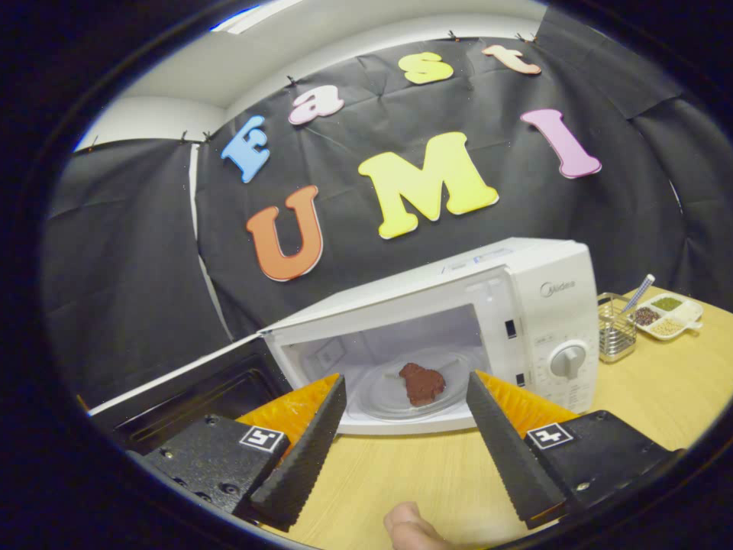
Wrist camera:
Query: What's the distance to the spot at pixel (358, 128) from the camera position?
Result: 68.7cm.
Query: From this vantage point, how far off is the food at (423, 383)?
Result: 37.5cm.
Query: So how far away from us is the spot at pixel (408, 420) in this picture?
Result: 30.3cm.
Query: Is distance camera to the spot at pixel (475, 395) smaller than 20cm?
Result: Yes.
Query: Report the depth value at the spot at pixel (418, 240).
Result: 66.0cm.
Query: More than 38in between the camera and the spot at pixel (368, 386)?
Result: No.
